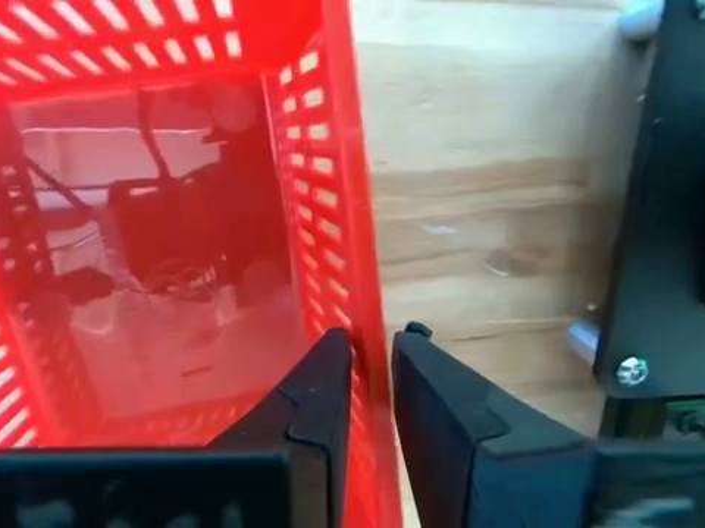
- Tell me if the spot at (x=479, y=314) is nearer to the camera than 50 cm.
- Yes.
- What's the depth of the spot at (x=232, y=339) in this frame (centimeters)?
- Around 16.6 cm.
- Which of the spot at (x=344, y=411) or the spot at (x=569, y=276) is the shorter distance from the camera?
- The spot at (x=344, y=411), it seems.
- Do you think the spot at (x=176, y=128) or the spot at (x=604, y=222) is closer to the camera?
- The spot at (x=176, y=128) is closest.
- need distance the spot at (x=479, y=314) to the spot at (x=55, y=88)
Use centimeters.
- Best guess: 16.0 cm.
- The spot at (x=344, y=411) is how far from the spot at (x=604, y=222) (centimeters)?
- About 15.1 cm, straight-line.
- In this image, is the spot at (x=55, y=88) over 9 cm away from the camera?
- Yes.
